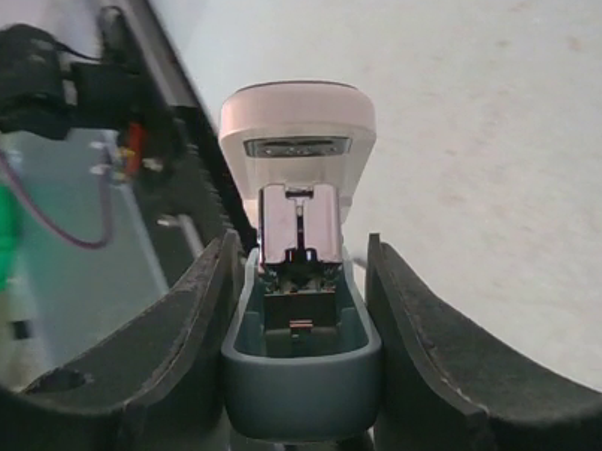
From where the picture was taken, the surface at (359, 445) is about forty-one centimetres away.
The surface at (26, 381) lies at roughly ninety-six centimetres from the camera.
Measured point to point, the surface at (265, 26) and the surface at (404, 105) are sixteen centimetres apart.
